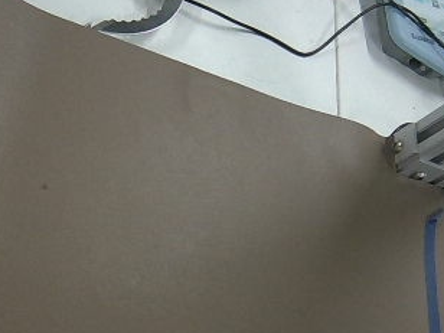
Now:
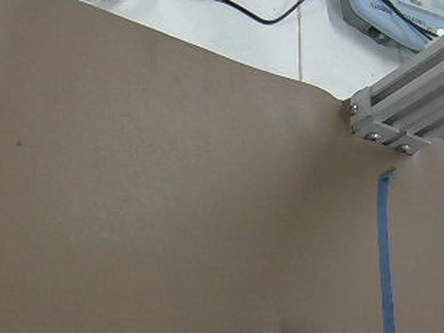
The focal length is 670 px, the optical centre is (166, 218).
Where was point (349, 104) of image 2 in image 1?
[393, 141]
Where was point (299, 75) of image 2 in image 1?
[338, 110]
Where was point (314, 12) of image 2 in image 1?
[353, 43]
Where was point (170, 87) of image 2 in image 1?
[204, 125]
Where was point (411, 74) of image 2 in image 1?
out of view
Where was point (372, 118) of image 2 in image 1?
[418, 157]
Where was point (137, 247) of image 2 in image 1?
[168, 296]
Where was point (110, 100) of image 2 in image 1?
[140, 139]
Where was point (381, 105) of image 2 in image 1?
[427, 143]
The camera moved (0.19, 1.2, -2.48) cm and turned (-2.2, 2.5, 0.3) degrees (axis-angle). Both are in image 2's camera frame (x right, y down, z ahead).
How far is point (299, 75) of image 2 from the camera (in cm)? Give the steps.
Match in image 1: (338, 110)
Lens distortion: small
With the camera's turn undone = (338, 110) rotated by (2.2, -2.5, -0.3) degrees = (308, 84)
Parallax in x = 308 - 299 = 9 px, too small to triangulate
Estimated depth: about 67.7 cm
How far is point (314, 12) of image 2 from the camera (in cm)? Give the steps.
Match in image 1: (353, 43)
Lens distortion: small
With the camera's turn undone = (353, 43) rotated by (2.2, -2.5, -0.3) degrees = (323, 16)
Parallax in x = 323 - 314 = 9 px, too small to triangulate
Estimated depth: about 72.0 cm
